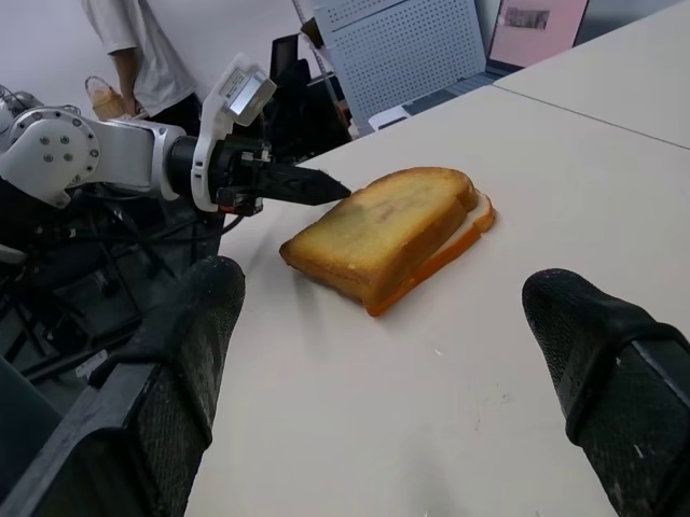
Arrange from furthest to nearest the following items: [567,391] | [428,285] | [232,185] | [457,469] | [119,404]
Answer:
[232,185], [428,285], [457,469], [567,391], [119,404]

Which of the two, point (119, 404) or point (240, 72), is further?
point (240, 72)

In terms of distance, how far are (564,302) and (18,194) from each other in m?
0.366

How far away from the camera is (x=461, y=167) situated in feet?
1.328

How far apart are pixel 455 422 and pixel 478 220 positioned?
167mm

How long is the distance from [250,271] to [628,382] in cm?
33.5

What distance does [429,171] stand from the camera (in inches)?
14.71

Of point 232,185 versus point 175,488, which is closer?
point 175,488

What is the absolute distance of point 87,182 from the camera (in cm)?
35.2

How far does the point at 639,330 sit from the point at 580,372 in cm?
1.5

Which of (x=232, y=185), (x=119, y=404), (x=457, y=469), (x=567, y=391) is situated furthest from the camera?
(x=232, y=185)

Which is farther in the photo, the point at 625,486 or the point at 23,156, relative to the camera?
the point at 23,156

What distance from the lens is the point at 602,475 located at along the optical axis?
75 millimetres

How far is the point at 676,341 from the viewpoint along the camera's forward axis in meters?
0.066

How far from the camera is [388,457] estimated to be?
0.637 ft

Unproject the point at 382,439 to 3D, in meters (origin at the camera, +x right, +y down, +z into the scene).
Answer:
(0.020, 0.086, 0.202)

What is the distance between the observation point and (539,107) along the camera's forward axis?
0.456 meters

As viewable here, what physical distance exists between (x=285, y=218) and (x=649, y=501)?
403 millimetres

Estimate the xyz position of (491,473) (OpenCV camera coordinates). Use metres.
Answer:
(0.062, 0.087, 0.172)

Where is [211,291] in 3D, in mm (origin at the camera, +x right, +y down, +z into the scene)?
(-26, 6, 86)

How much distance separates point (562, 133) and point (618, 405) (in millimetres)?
388

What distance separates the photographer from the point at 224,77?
0.328 meters

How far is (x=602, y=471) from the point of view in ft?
0.244
